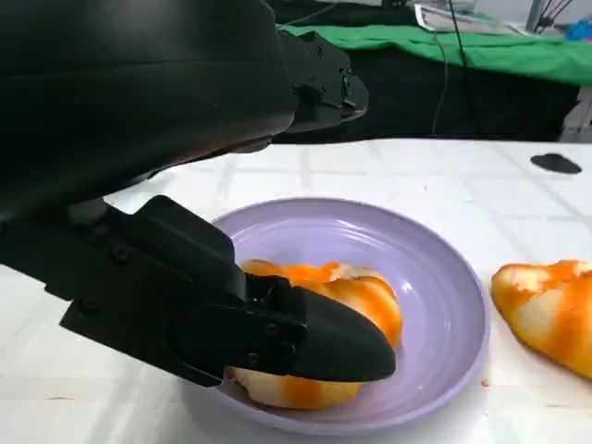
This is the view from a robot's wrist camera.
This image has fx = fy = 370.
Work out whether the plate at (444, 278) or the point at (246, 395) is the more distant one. The plate at (444, 278), by depth.
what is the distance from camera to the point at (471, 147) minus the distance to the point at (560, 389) 30.3cm farther.
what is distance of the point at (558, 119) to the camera Maybe 72.9cm.
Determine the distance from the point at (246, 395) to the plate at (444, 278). Estimated: 14.7cm.
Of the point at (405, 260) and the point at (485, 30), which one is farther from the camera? The point at (485, 30) is farther.
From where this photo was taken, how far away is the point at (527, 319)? The depth is 20.9cm.
